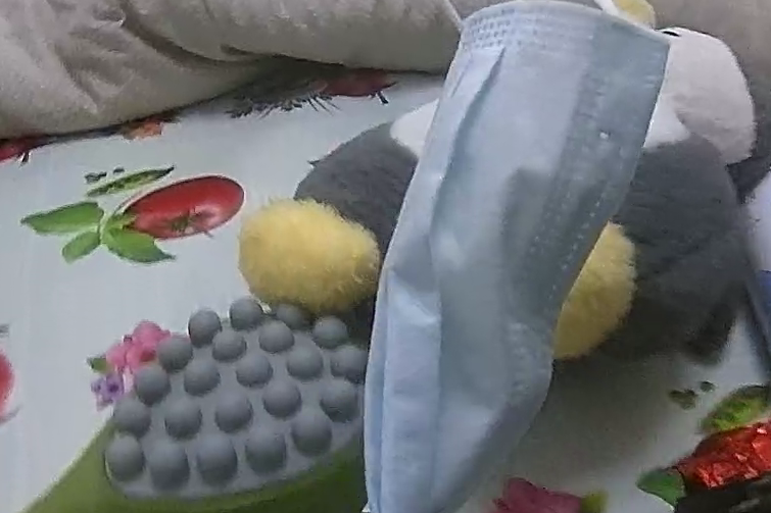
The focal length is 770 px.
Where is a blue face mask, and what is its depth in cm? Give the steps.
Location: (533, 145)
Endpoints: (379, 284), (552, 340)
Apparent span = √((552 - 379)² + (340 - 284)²) = 182 px
Real span ≈ 3.5 cm
Depth = focal length · real span / apparent span = 770 · 3.5 / 182 = 14.8 cm
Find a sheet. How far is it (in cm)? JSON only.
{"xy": [147, 11], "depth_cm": 45.3}
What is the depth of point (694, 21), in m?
0.524
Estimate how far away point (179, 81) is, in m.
0.488
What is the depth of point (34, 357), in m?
0.327
